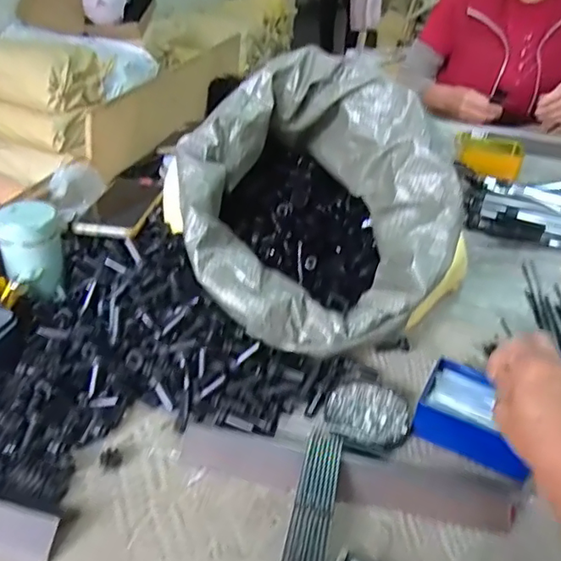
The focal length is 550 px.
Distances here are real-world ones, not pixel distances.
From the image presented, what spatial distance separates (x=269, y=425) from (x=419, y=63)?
4.477ft

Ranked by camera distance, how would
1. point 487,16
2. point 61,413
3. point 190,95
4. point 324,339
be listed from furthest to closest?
point 487,16
point 190,95
point 324,339
point 61,413

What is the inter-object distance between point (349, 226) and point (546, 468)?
43.3 cm

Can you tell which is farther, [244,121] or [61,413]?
[244,121]

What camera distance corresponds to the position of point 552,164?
47.32 inches

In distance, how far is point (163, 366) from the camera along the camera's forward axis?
22.08 inches

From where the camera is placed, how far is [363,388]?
22.80 inches

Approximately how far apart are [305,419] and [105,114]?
21.50 inches

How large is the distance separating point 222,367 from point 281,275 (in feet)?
0.386

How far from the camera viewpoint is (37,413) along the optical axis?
1.674 feet

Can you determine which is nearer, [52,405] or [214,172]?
[52,405]

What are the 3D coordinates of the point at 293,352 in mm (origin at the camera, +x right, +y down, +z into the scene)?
(14, 76, 590)

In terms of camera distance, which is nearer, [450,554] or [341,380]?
[450,554]

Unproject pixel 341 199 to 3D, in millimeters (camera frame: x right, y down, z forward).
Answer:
(83, -109, 749)

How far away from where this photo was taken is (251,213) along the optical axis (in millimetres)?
730

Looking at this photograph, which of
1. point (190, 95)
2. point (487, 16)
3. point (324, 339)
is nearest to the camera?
point (324, 339)

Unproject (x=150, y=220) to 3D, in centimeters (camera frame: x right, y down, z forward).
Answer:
(-16.6, -7.6, 70.6)

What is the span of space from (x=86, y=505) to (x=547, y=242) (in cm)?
76.9

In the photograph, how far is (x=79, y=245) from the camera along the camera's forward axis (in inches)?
26.68

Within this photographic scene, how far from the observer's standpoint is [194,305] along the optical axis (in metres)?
0.587

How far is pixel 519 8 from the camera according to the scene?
1.423 m

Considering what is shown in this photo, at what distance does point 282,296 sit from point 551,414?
271 millimetres

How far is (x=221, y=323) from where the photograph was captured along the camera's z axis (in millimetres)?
583
